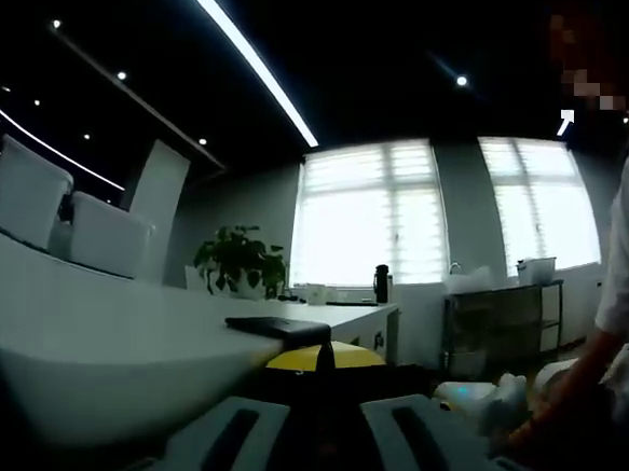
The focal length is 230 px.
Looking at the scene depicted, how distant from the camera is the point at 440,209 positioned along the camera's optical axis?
2.18 meters

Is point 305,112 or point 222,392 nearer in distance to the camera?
point 222,392

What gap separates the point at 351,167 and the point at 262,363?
2856mm

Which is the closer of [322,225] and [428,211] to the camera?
[428,211]

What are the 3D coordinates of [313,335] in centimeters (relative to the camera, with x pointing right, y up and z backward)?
(-0.1, -5.5, -11.7)

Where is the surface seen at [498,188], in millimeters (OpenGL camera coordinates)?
(2092, 541, -1924)

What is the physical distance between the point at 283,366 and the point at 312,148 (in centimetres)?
323.1

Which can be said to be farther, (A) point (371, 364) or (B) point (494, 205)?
(B) point (494, 205)

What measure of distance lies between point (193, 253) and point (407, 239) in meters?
3.10

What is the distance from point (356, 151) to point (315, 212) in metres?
0.98

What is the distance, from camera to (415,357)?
181.7 centimetres

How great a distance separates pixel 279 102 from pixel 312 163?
1.13 meters

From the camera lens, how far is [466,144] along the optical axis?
2.21 metres

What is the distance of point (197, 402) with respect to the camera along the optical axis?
0.05 metres

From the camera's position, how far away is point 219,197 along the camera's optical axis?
3.44m

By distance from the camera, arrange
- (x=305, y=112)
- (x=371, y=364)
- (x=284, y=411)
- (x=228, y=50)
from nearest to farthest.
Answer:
1. (x=284, y=411)
2. (x=371, y=364)
3. (x=228, y=50)
4. (x=305, y=112)

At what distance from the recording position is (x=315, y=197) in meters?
2.81

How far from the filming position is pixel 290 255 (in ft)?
8.68

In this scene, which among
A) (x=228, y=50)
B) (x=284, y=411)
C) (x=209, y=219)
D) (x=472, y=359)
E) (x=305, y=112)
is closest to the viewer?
(x=284, y=411)

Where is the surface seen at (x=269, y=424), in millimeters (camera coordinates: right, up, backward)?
(-13, -52, -46)

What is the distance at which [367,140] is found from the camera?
9.060 ft

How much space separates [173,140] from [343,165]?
252.0 cm

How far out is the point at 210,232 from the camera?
3282 millimetres
